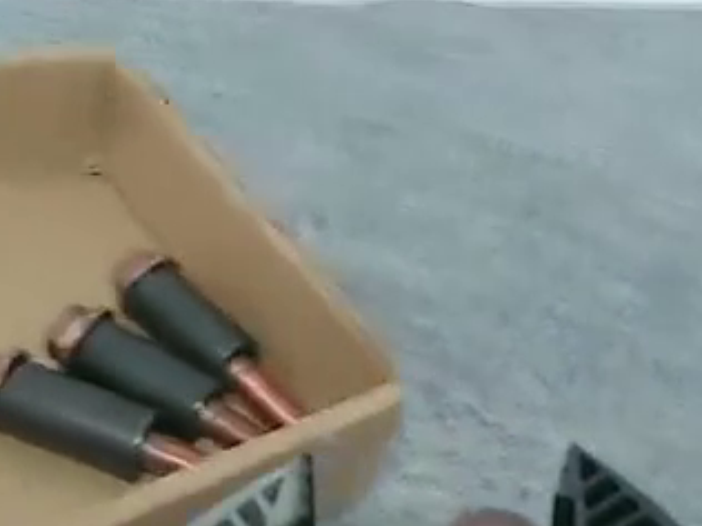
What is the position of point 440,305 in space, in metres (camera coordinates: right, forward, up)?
(0.025, 0.273, -0.011)

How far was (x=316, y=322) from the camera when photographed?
0.770 feet

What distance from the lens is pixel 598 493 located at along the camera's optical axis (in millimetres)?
108

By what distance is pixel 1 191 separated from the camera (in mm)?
285

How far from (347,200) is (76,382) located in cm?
10.4

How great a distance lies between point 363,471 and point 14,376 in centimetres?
7.9

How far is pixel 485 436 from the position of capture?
0.24 m

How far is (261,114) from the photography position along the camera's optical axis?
1.069 feet

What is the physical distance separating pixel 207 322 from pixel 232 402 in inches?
0.83

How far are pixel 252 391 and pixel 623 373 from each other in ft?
0.34

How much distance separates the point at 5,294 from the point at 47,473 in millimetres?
56

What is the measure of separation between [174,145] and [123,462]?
0.09 metres

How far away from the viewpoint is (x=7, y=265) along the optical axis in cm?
26.5

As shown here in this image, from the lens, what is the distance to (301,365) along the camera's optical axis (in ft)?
0.79

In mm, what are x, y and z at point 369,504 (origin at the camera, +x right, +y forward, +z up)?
(4, 224, -55)

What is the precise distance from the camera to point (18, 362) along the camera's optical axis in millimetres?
228

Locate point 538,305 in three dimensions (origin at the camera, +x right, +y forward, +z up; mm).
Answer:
(53, 282, -12)

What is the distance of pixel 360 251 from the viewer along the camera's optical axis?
0.28 meters
